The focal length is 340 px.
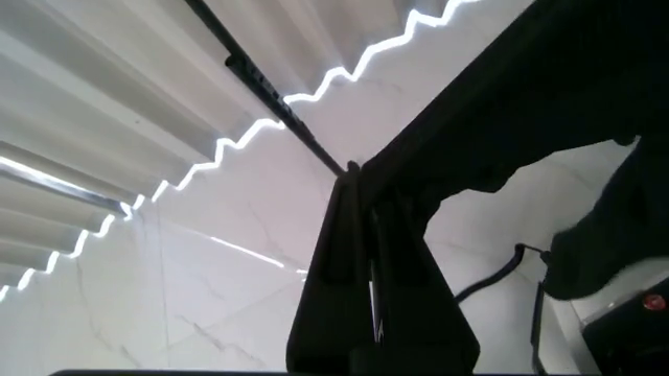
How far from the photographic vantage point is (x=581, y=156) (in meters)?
0.956

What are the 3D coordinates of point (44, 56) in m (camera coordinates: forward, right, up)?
(0.951, -0.811, 0.379)

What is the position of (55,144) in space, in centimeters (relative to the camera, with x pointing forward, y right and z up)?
(118.3, -96.8, 16.2)

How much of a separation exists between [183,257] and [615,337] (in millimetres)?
1326

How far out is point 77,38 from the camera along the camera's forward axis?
3.142 feet

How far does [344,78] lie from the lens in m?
1.392

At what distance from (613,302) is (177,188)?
4.912 ft

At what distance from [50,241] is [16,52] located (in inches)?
38.24

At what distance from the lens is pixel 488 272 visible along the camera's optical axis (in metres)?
0.929

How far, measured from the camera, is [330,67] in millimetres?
1386

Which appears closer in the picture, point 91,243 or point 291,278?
point 291,278

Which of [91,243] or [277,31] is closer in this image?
[277,31]

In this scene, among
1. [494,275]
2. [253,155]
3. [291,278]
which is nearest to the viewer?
[494,275]

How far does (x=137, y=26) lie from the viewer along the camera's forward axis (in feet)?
3.264

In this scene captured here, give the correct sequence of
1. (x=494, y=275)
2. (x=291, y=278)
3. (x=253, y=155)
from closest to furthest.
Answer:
1. (x=494, y=275)
2. (x=291, y=278)
3. (x=253, y=155)

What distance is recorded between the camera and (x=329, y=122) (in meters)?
1.335

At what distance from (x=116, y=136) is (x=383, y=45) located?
1087mm

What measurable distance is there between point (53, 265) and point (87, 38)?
1195 millimetres

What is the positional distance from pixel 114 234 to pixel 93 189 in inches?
9.37

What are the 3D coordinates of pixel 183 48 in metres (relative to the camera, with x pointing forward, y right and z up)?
(1.098, -0.480, 0.463)

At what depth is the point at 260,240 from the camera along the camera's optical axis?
4.065 ft

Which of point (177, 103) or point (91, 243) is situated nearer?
point (177, 103)

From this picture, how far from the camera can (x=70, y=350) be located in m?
1.390
